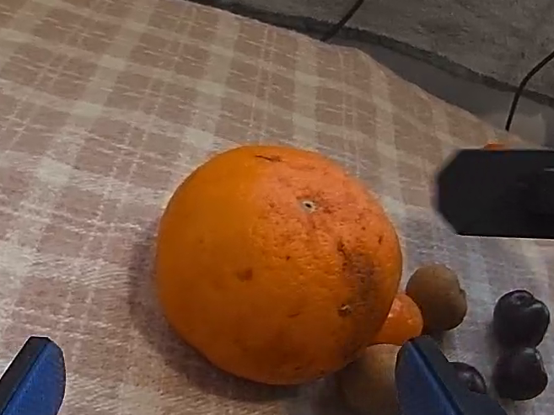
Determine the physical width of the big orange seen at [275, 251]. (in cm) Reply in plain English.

The breadth of the big orange seen at [275, 251] is about 6.8 cm.

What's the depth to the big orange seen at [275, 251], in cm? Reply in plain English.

In camera coordinates, the big orange seen at [275, 251] has a depth of 12.7 cm.

